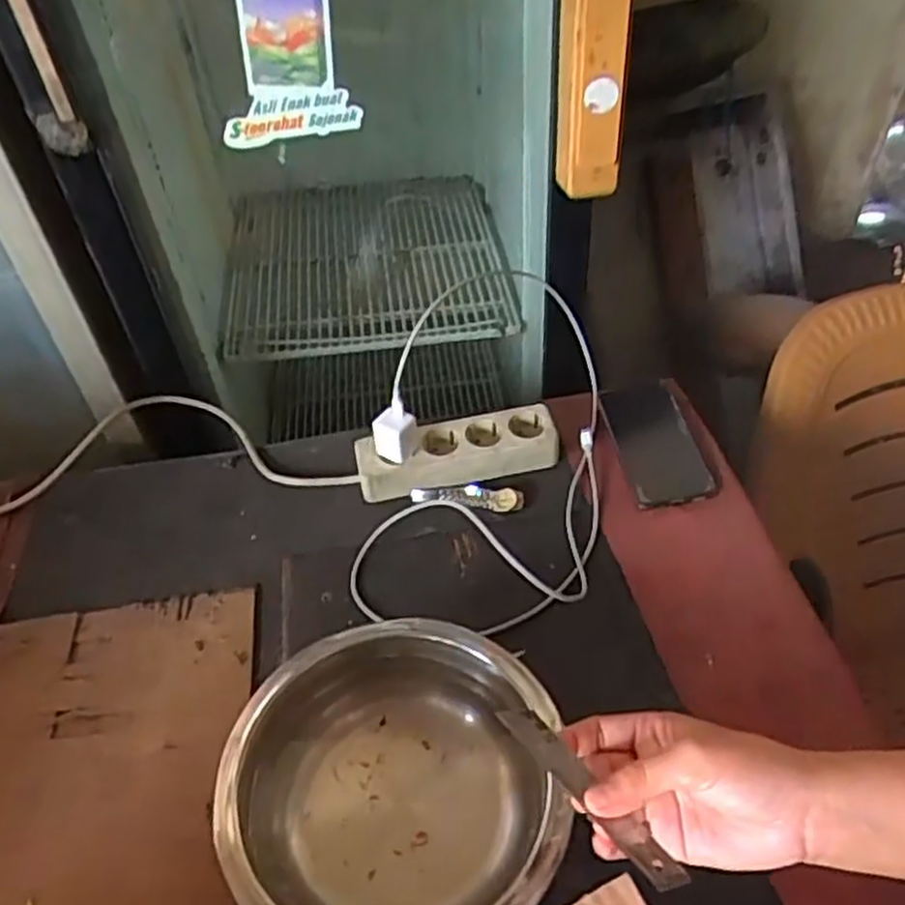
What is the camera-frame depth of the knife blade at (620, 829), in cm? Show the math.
Opposite edges: (512, 709), (680, 887)
Physical size parallel to the image plane ≈ 11.0 cm
Apparent size = sqrt((680 - 512)^2 + (887 - 709)^2) = 245 px
Focal length ≈ 770 px
Depth = focal length * physical size / apparent size = 770 * 11.0 / 245 = 34.6 cm
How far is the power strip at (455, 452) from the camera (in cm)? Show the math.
Opposite edges: (358, 472), (557, 433)
Physical size parallel to the image plane ≈ 20.5 cm
Apparent size = sqrt((557 - 358)^2 + (472 - 433)^2) = 203 px
Depth = focal length * physical size / apparent size = 770 * 20.5 / 203 = 77.8 cm
